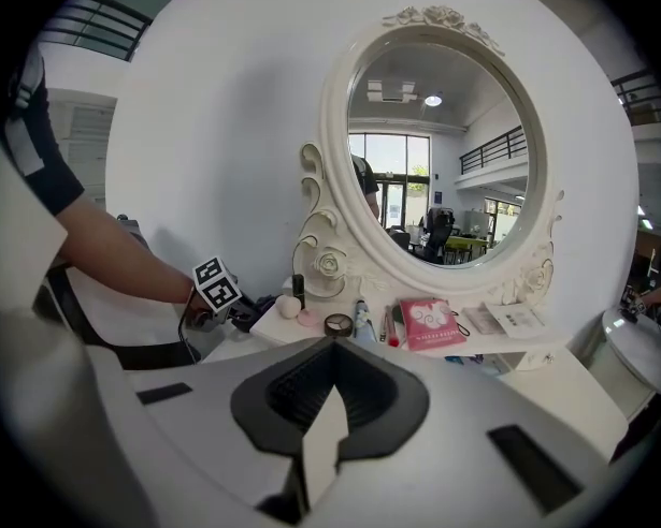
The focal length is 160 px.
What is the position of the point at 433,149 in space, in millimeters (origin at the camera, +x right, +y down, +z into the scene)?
(3118, -3460, 3768)

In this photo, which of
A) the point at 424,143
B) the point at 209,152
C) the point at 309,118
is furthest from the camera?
the point at 424,143

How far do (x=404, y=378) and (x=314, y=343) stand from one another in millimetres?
56

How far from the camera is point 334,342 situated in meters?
0.098

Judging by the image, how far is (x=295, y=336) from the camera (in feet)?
0.847

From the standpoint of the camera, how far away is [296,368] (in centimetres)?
7.0

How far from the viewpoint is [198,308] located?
29.0cm

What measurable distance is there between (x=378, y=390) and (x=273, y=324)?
25.8cm

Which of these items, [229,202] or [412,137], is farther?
[412,137]

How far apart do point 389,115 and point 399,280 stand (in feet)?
17.496

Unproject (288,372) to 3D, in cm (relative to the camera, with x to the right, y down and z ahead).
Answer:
(-1.9, 5.0, 6.5)

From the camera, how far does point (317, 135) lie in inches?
9.78

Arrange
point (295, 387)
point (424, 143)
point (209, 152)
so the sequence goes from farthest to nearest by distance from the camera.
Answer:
point (424, 143) > point (209, 152) > point (295, 387)

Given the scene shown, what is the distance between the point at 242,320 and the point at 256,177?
1.104 ft

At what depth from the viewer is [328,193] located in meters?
0.281

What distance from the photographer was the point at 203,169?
338 mm

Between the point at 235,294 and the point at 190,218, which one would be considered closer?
the point at 235,294

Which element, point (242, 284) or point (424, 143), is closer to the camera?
point (242, 284)

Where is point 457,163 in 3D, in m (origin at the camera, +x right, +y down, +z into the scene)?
(3.897, -3.079, 3.706)

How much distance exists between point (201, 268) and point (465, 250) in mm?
4116

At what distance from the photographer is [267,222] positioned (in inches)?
14.05

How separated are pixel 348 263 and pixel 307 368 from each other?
0.251m

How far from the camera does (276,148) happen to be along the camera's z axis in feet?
0.948
